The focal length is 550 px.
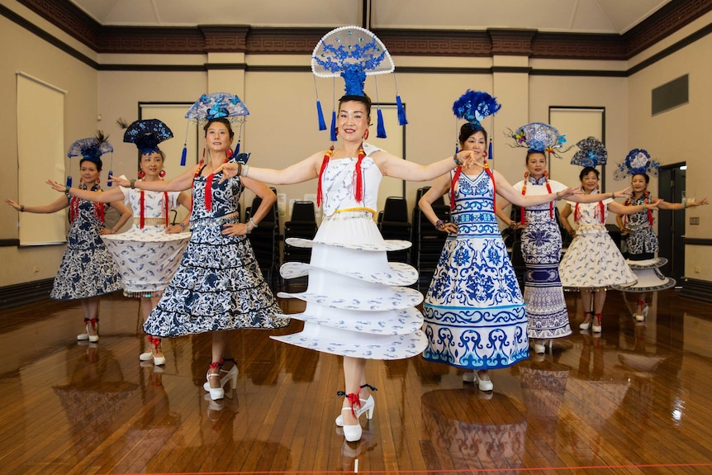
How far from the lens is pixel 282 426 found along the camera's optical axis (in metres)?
2.66

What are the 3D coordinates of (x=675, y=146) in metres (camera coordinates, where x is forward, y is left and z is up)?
(8.02, -4.66, 1.33)

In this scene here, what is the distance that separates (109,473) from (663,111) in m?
8.82

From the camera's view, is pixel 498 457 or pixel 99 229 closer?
pixel 498 457

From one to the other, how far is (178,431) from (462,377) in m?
1.78

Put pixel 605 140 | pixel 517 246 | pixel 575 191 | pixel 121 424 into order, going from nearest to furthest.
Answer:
pixel 121 424, pixel 575 191, pixel 517 246, pixel 605 140

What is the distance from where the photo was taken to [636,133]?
29.9 ft

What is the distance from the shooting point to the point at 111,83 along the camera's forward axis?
9.12 meters

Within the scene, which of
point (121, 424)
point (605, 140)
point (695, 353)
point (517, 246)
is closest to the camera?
point (121, 424)

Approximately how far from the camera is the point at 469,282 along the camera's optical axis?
124 inches

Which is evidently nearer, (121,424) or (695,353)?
(121,424)

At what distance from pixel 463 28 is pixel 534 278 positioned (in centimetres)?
620

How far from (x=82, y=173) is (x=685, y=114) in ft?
25.3

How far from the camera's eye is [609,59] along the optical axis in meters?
9.34

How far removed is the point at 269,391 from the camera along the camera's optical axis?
3.25 meters

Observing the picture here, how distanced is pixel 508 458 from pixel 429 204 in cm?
163

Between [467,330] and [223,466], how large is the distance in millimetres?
1521

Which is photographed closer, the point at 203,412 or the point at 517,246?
the point at 203,412

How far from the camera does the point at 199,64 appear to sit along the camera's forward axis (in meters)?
9.12

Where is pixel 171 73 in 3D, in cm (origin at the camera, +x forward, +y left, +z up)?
(914, 307, 272)

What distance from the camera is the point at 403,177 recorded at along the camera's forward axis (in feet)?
8.71

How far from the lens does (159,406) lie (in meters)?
2.98

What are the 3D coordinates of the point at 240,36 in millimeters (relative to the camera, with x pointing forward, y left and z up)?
(8945, 1877, 3270)
